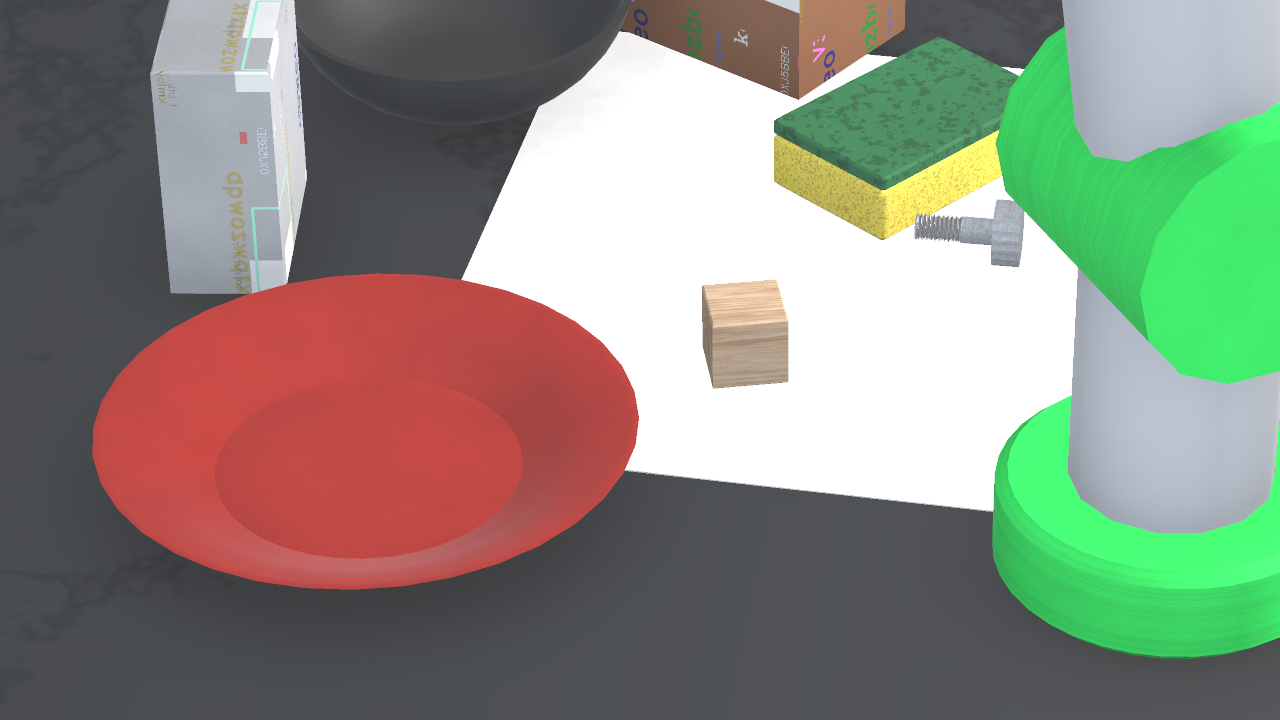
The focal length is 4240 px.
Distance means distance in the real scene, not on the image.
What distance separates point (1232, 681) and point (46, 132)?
540 mm

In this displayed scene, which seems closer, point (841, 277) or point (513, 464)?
point (513, 464)

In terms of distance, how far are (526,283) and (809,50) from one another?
17.0 centimetres

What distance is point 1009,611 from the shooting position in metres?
1.372

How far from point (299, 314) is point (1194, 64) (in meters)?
0.381

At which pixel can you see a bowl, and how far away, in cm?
(456, 52), 166.4 cm

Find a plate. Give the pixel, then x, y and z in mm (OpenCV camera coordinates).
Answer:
[365, 431], at (-94, 25, 1453)

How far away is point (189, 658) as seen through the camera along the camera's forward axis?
53.47 inches

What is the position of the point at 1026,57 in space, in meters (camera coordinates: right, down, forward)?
(0.152, -0.119, 1.663)

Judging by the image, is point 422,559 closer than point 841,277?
Yes

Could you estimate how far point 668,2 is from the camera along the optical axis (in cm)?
166.0

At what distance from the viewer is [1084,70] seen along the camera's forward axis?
1.265 meters

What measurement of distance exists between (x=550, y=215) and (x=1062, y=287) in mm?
193

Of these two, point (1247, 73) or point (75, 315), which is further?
point (75, 315)

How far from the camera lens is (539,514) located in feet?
4.581

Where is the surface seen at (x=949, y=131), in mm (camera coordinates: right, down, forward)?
(114, -84, 1563)

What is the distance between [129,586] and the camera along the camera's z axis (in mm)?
1390

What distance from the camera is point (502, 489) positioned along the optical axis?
1.424 m

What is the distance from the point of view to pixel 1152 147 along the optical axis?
1265 millimetres
